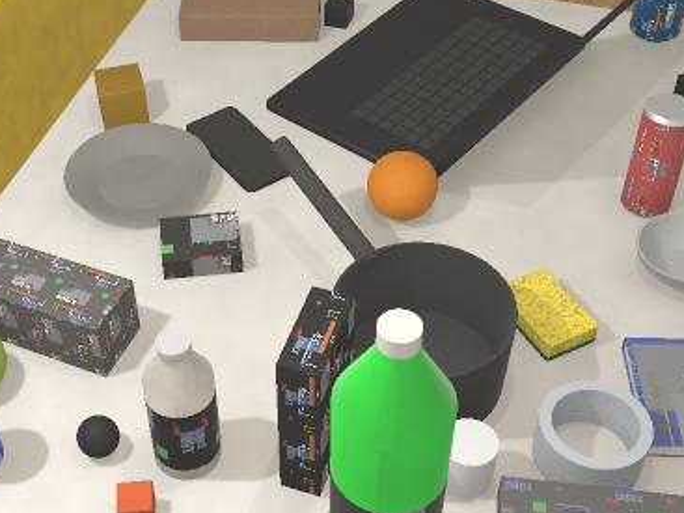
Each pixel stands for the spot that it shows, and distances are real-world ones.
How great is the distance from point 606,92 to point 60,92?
0.70 meters

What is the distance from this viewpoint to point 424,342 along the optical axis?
1146 mm

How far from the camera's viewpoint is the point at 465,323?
1.16 metres

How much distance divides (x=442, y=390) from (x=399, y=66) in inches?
29.65

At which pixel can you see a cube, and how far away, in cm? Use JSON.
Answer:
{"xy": [338, 10], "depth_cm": 152.3}

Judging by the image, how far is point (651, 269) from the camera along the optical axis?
3.891 ft

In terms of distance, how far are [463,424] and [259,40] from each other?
2.283 feet

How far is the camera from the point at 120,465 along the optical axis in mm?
1038

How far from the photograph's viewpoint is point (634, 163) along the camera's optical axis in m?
1.25

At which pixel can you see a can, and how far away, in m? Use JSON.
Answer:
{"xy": [658, 155], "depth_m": 1.219}

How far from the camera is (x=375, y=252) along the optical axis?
3.629 ft

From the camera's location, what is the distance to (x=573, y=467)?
100.0 cm

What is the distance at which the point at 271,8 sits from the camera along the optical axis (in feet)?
4.94

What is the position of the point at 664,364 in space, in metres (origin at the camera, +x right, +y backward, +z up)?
(0.305, -1.116, -0.103)

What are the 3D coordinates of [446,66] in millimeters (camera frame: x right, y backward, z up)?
(130, -1460, 238)
